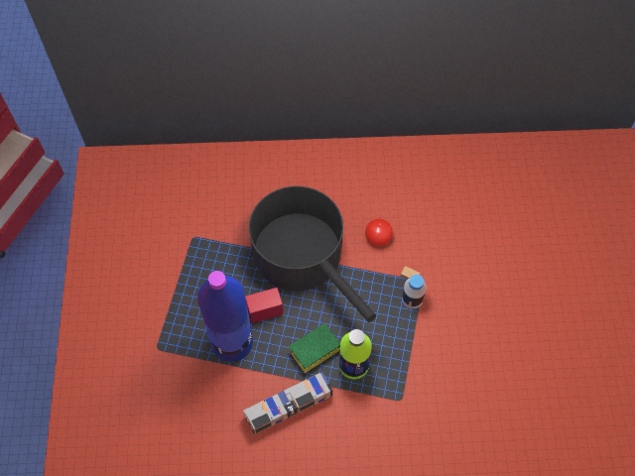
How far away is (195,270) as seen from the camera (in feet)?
6.269

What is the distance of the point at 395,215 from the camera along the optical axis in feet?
6.486

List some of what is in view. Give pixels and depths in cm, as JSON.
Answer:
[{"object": "sponge", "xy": [315, 347], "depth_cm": 179.2}, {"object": "bottle", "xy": [225, 316], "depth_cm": 160.5}]

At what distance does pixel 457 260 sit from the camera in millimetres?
1923

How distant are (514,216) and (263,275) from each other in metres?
0.585

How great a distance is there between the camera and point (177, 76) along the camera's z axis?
76.87 inches

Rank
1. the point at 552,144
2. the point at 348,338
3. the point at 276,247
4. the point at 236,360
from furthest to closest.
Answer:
the point at 552,144 → the point at 276,247 → the point at 236,360 → the point at 348,338

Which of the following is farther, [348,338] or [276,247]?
[276,247]

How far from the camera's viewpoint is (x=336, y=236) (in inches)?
76.36

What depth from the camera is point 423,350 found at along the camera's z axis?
1.824 m

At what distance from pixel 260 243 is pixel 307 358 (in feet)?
0.987

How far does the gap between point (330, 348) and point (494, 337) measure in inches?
13.77

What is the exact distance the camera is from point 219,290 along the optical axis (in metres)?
1.566

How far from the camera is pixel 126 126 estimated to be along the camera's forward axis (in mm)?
2110

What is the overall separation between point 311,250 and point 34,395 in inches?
50.62

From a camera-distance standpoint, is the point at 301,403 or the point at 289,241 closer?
the point at 301,403

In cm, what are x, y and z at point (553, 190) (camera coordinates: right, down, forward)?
(54.3, -10.9, 200.7)

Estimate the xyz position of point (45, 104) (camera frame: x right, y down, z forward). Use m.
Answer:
(-1.025, -0.502, 3.276)
